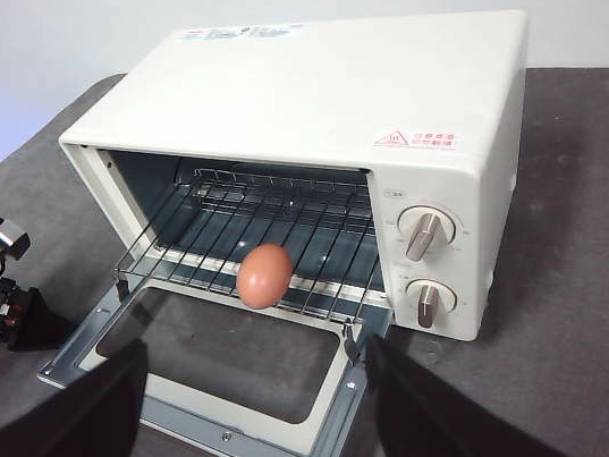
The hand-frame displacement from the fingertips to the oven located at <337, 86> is 2 inches to the right, 1 inch up and 12 inches forward.
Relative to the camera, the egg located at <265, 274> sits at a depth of 17 inches.
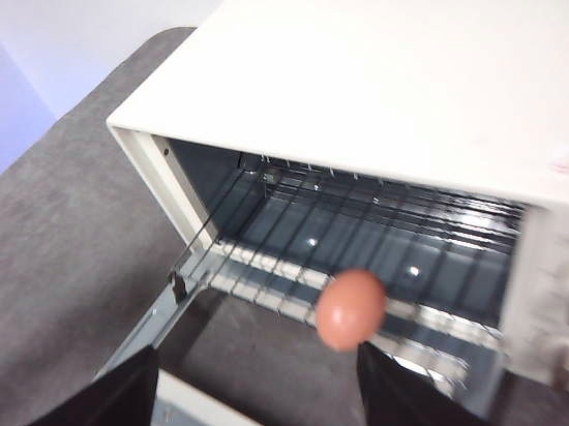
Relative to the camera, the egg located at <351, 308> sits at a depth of 12 inches.
